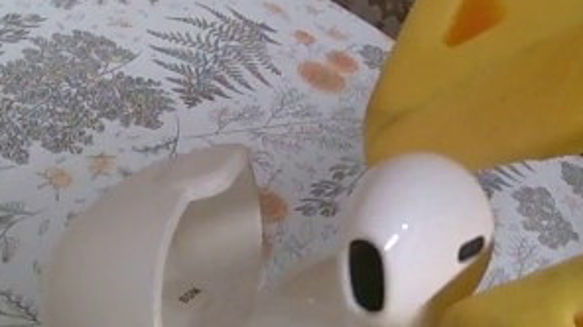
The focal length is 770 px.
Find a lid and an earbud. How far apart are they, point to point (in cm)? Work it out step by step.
Lid: pixel (154, 272), depth ≈ 6.2 cm
Earbud: pixel (416, 223), depth ≈ 6.1 cm
Offset across the image ≈ 2.1 cm
Depth offset = 6.2 - 6.1 = 0.1 cm
Straight-line distance = √(offset across the image² + depth offset²) = √(2.1² + 0.1²) = 2.1 cm
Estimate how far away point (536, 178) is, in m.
0.625
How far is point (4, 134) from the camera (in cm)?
43.1
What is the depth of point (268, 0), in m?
0.685
